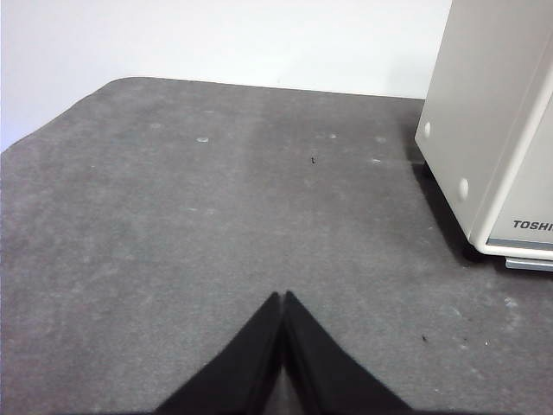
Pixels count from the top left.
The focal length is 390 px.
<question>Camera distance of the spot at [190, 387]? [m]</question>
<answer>0.075 meters</answer>
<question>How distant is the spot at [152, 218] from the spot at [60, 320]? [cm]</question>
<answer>12.2 centimeters</answer>
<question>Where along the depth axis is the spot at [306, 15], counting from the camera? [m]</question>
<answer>0.648 meters</answer>
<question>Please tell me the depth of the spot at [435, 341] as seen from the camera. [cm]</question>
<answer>26.3 centimeters</answer>
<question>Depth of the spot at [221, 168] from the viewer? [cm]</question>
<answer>44.8 centimeters</answer>
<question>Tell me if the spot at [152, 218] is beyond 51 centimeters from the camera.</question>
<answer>Nope</answer>
